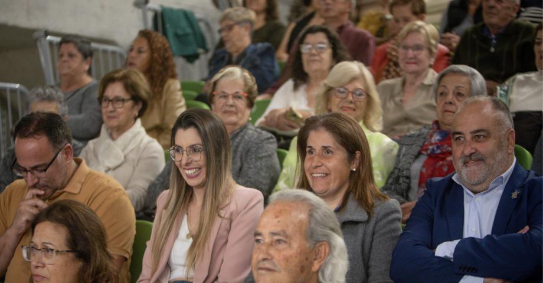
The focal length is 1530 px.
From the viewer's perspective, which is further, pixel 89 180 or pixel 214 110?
pixel 214 110

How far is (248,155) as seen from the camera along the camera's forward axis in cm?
705

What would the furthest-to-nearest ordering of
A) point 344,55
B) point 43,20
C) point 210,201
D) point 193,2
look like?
point 193,2, point 43,20, point 344,55, point 210,201

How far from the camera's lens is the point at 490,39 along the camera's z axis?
8.75m

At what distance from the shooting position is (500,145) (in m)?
5.12

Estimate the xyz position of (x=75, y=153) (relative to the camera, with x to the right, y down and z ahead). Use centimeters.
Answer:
(-106, 7, 832)

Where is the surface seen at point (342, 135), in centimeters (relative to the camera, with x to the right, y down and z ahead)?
(25, -2, 533)

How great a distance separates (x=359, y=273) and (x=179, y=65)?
27.9ft

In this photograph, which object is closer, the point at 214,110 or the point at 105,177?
the point at 105,177

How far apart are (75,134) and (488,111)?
417 centimetres

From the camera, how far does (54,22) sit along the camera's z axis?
1159 centimetres

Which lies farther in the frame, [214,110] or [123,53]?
[123,53]

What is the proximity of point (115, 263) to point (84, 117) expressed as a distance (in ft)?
11.2

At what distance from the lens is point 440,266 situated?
188 inches

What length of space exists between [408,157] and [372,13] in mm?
5473

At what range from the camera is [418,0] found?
10.1 m

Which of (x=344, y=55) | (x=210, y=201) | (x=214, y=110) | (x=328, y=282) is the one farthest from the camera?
(x=344, y=55)

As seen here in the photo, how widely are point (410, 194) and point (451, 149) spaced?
28 centimetres

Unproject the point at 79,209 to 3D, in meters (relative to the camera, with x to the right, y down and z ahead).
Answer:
(-0.66, 0.23, 5.30)

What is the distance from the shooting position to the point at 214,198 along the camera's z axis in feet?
18.0

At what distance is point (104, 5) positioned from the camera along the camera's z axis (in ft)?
40.3

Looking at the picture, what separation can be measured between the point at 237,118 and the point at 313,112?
111 cm

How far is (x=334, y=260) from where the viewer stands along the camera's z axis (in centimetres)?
441
